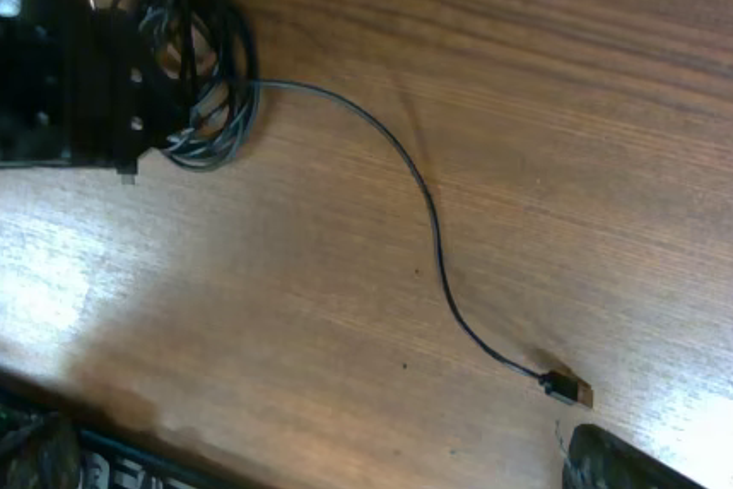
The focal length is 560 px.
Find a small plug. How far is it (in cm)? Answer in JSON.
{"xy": [564, 385], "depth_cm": 32.1}
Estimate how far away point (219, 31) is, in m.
0.324
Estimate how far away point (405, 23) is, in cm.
29.9
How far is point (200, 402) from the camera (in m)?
0.405
